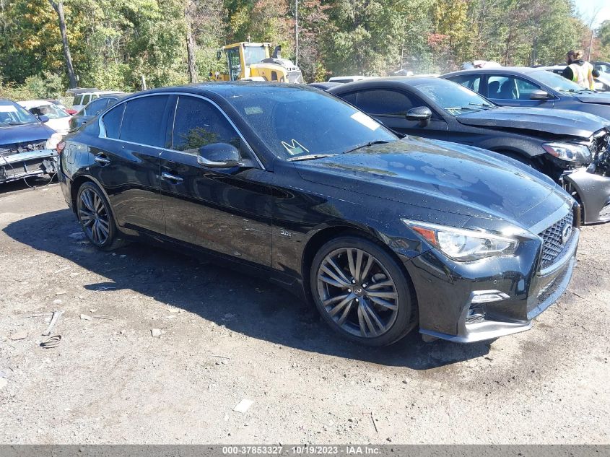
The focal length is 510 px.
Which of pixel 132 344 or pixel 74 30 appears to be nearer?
pixel 132 344

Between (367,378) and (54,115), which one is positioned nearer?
(367,378)

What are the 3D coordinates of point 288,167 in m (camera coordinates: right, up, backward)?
(-0.12, 0.44, -3.62)

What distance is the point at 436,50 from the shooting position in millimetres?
46625

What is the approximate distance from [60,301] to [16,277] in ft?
2.97

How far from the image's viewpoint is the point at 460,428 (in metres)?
2.65

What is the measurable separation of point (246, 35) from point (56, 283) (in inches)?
1623

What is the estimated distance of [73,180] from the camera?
5.54 metres

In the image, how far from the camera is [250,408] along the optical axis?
287 centimetres

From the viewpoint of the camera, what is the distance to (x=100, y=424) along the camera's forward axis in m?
2.79

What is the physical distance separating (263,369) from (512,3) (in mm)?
55315

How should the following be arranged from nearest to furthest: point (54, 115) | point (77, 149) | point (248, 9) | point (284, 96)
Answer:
point (284, 96) → point (77, 149) → point (54, 115) → point (248, 9)

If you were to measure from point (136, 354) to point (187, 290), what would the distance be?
1.03 m

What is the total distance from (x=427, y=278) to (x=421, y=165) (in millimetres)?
1035

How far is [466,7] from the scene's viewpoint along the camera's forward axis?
46.8 m

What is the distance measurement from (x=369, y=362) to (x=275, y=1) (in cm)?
4235

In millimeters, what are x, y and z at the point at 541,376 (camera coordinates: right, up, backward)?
(1420, -891, -3068)

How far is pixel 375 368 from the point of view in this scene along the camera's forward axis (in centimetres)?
322

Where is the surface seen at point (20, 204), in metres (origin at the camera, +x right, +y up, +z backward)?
(-4.38, 0.37, -7.86)

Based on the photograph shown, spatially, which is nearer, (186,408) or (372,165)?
(186,408)

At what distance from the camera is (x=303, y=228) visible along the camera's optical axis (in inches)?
136

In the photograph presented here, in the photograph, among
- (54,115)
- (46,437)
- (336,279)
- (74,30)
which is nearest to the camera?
(46,437)

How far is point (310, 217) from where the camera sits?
11.2 ft
